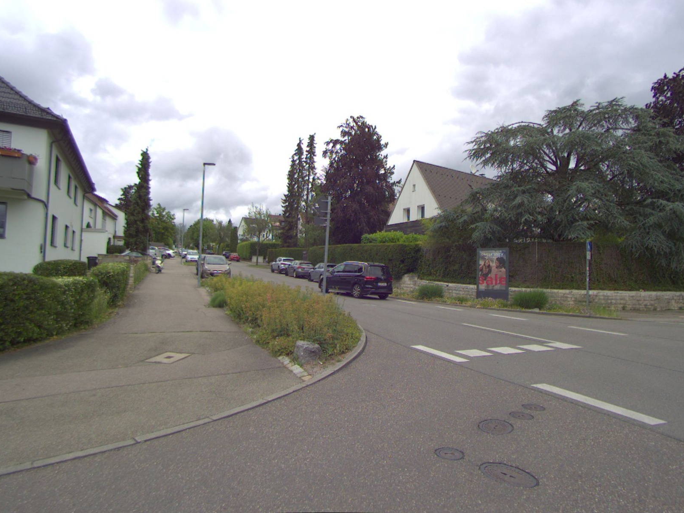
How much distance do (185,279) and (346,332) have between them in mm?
17955

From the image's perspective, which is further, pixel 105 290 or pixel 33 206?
pixel 33 206

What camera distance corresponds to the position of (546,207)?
75.4 ft

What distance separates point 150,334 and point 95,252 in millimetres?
30046

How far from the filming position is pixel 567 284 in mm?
21052

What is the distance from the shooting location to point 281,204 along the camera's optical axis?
59413 millimetres

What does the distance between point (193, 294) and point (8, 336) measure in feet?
31.8

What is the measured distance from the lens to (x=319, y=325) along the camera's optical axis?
7.77 m

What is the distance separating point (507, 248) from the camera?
22906 millimetres

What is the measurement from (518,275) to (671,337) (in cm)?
1270

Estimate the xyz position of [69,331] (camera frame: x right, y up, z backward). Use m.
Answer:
(-5.69, -1.50, -8.60)

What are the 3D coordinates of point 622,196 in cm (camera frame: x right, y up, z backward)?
(1624, 337, -2497)

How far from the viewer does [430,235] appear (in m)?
25.0

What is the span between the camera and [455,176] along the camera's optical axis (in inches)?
1674

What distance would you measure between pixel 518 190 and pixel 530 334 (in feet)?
45.2

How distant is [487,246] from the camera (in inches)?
774

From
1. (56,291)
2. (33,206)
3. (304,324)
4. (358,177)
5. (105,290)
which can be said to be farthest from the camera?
(358,177)

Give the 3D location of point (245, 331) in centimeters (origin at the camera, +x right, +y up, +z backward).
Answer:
(-217, -160, -934)

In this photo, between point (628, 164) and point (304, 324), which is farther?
point (628, 164)

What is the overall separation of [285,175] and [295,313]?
53.7 meters

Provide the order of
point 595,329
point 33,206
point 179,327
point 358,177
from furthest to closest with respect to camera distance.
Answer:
point 358,177, point 33,206, point 595,329, point 179,327

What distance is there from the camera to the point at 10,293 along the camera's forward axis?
6.96 m
